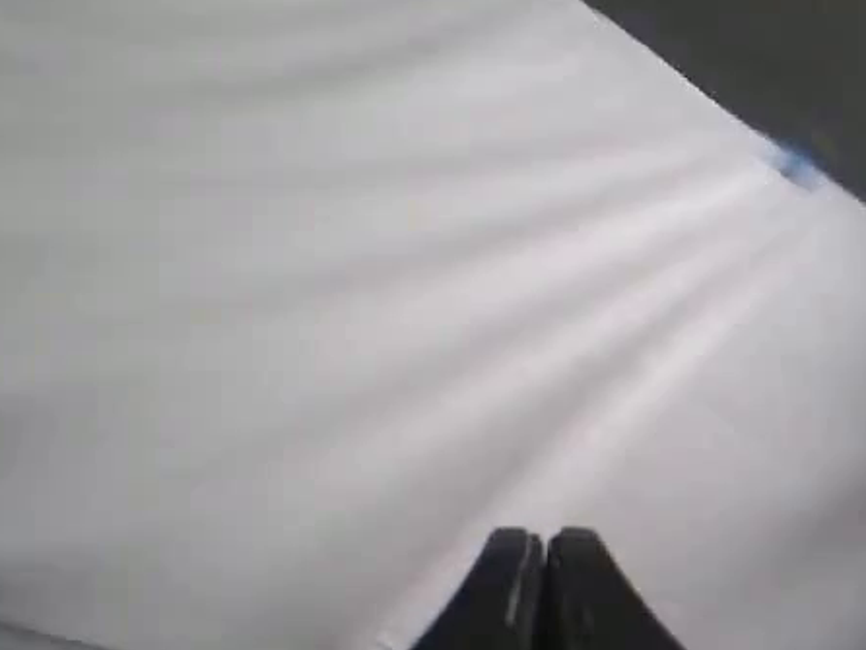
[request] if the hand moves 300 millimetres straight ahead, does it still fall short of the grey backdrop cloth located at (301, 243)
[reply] yes
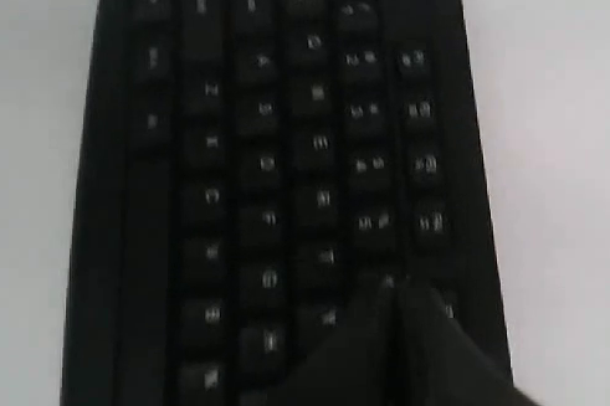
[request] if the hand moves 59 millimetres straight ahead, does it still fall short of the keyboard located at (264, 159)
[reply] yes
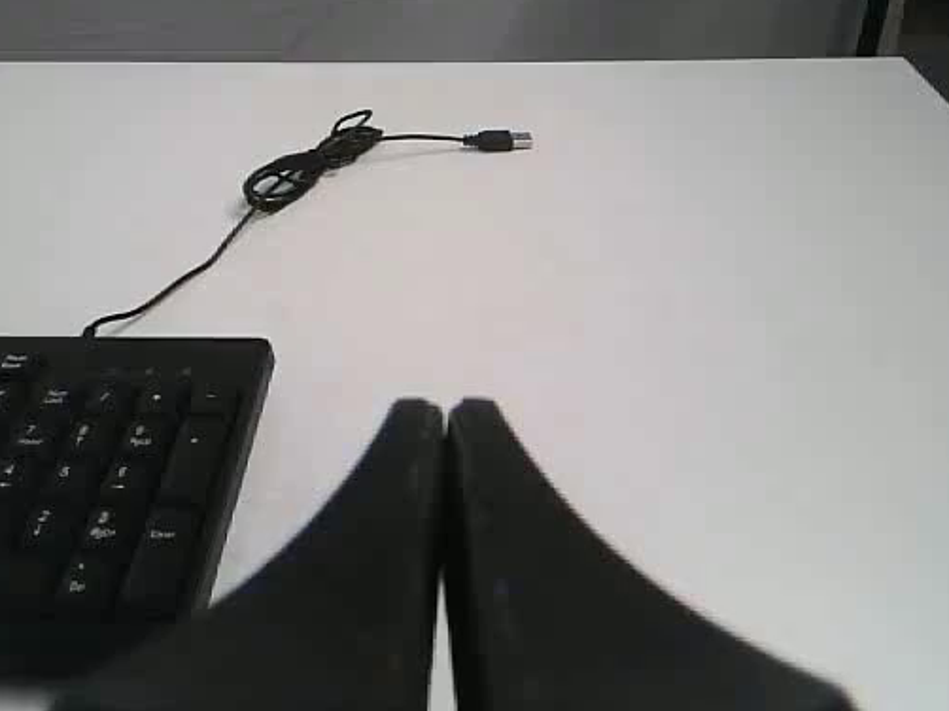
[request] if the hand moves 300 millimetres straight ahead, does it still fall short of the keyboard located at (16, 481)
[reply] no
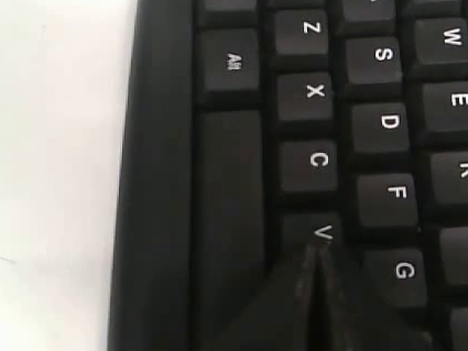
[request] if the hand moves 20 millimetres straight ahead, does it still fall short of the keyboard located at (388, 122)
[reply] yes
